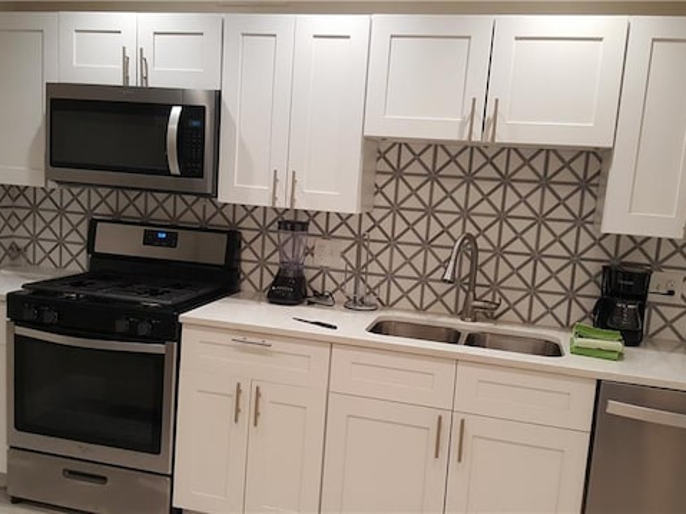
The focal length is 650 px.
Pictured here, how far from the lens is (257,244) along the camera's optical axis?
3121 mm

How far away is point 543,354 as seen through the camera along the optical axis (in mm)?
2666

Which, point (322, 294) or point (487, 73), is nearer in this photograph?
point (487, 73)

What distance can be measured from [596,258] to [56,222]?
262 cm

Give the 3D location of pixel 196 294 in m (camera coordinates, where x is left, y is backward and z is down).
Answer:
(0.63, -2.80, 0.16)

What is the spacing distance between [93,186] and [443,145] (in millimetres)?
1555

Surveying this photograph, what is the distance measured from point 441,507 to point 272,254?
4.47 ft

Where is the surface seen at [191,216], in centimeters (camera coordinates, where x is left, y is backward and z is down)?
(74, -318, -20)

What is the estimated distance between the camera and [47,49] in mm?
2902

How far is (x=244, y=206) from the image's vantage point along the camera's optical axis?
3122mm

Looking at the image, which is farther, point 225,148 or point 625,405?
point 225,148

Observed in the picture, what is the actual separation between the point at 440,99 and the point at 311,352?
1093 mm

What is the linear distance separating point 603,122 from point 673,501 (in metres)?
1.34

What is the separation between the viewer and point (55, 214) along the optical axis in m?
3.34

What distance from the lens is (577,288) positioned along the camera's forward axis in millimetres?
2801

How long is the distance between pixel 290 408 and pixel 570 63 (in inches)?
65.5

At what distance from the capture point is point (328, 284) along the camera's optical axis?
3064 mm

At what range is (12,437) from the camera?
9.16 feet

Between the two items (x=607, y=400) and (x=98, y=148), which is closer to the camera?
(x=607, y=400)

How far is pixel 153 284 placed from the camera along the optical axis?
117 inches

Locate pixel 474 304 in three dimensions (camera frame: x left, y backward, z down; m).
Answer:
(-0.56, -2.79, 0.20)
